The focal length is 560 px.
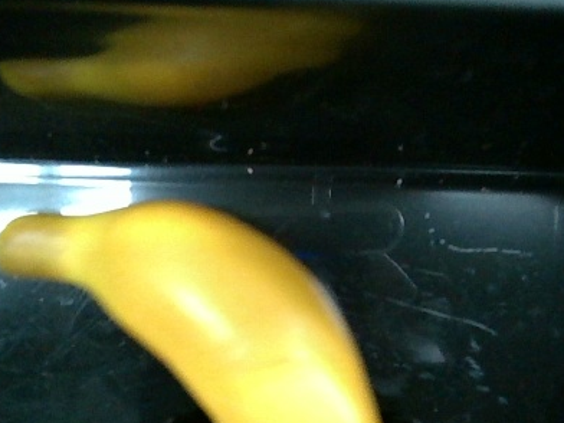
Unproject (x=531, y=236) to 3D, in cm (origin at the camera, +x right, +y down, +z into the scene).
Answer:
(6.8, 0.7, 14.8)

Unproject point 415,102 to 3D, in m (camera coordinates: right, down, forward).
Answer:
(0.022, -0.018, 0.091)

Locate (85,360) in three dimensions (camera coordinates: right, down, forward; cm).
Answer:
(-5.4, 4.1, 15.4)

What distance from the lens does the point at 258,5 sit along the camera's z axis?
6.1 cm

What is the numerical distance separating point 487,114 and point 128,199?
0.10 metres

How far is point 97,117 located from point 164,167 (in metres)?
0.04

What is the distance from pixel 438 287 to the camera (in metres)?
0.15

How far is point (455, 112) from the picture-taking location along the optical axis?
0.315 ft

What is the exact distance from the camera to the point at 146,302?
0.11 meters

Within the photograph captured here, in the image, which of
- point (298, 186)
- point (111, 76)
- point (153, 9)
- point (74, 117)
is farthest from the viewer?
point (298, 186)

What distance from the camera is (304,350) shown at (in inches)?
4.07

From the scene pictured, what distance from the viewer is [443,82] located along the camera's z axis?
0.08m

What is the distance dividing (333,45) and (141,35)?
0.074ft

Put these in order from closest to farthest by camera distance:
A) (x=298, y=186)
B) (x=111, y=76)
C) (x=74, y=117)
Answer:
(x=111, y=76)
(x=74, y=117)
(x=298, y=186)

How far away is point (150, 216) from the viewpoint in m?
0.12

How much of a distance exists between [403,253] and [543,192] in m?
0.04

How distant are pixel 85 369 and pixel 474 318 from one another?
0.11 m

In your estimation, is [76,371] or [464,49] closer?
[464,49]

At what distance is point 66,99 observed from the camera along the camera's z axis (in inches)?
3.90

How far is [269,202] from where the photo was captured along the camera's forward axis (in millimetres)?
153

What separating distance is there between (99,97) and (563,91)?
2.88 inches

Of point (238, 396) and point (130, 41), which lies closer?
point (130, 41)

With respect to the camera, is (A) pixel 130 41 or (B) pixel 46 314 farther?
(B) pixel 46 314
